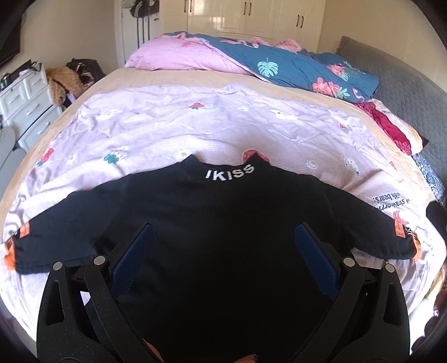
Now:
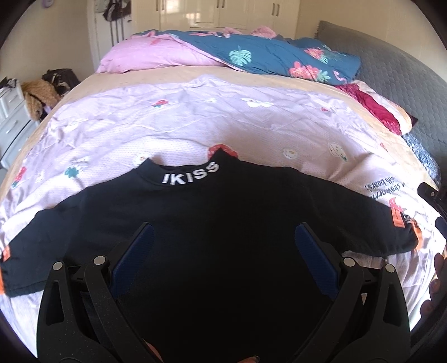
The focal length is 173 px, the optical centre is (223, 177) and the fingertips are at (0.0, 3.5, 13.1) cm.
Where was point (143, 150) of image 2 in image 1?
[184, 147]
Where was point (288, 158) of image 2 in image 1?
[310, 168]
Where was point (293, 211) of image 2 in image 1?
[313, 212]
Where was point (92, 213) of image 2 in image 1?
[135, 198]
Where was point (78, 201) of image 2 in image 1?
[119, 186]
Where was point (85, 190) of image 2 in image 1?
[127, 176]
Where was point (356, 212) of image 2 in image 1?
[364, 219]
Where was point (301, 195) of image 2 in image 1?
[321, 199]
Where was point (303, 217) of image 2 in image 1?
[320, 220]
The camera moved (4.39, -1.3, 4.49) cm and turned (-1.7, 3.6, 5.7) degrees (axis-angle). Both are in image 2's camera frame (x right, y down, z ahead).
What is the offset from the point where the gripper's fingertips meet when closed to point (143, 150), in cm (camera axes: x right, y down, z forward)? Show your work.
Match in image 1: (184, 147)
Lens distortion: too large to triangulate
Depth ≈ 31.4 cm
Right of the camera ≈ -15.8 cm
Down from the camera ≈ -5.4 cm
From the fingertips = (right, down, depth) - fingertips = (-15.8, -5.4, 31.4) - (0.0, 3.5, 13.1) = (-15.8, -8.9, 18.3) cm
Is that point where the fingertips would close? no
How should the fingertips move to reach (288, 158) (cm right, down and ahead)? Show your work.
Match in image 1: (310, 168)
Lens distortion: small
With the camera's turn undone = (310, 168) rotated by (1.7, -3.6, -5.7) degrees = (295, 155)
Parallax in x = 295 - 288 = 7 px, too small to triangulate
Depth ≈ 33.1 cm
Right of the camera ≈ 13.2 cm
Down from the camera ≈ -3.9 cm
From the fingertips = (right, down, depth) - fingertips = (13.2, -3.9, 33.1) - (0.0, 3.5, 13.1) = (13.2, -7.4, 20.0) cm
Is that point where the fingertips would close? no
